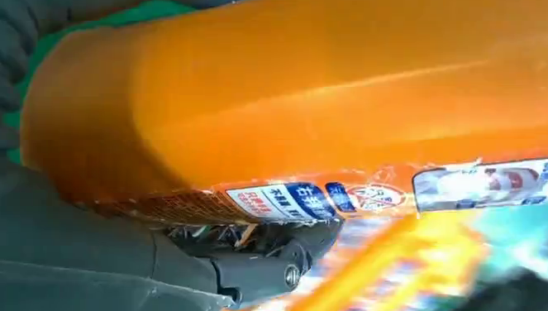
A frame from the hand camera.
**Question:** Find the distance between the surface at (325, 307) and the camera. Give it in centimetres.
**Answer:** 32 centimetres

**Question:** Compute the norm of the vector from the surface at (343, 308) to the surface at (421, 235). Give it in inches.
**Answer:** 4 inches

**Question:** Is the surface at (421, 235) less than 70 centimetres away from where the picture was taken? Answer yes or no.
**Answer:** yes

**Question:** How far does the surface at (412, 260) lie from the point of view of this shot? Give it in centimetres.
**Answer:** 32 centimetres

